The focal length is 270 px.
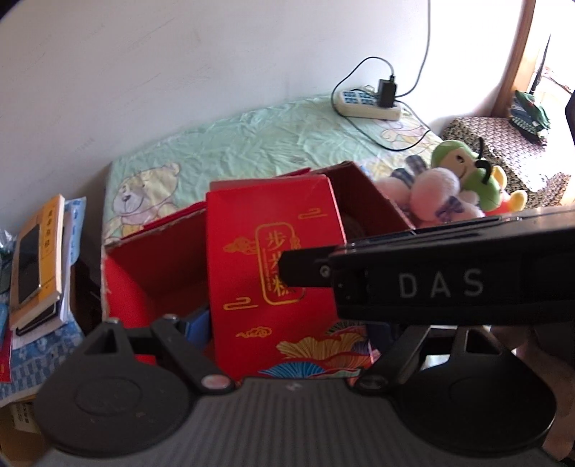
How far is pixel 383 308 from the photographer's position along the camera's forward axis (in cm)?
6.3

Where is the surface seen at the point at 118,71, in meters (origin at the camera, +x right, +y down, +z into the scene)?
(-0.371, -0.351, 0.381)

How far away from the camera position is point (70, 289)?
33.9cm

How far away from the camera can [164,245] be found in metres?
0.263

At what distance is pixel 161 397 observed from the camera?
50 millimetres

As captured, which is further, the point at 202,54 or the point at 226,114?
the point at 226,114

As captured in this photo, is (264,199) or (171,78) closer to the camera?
(264,199)

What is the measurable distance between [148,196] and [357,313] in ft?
1.599

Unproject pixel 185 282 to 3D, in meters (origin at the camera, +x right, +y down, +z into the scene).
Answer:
(-0.147, 0.058, 0.333)

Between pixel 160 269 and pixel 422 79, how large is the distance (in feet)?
3.219

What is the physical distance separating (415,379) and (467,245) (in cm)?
3.8

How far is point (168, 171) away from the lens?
487 mm

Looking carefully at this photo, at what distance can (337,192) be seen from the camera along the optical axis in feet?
1.087

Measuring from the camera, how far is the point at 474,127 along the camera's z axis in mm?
896

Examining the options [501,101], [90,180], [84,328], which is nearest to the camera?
[84,328]

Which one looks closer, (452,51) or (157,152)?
(157,152)

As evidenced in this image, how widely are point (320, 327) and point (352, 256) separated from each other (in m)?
0.069

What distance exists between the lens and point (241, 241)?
0.141 metres

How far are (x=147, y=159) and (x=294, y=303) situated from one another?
553 millimetres

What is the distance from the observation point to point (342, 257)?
0.071 metres

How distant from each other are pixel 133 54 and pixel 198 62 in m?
0.151

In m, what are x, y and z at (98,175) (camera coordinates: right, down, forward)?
(-0.502, -0.161, 0.528)

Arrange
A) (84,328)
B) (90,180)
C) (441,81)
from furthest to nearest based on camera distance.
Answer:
(441,81)
(90,180)
(84,328)
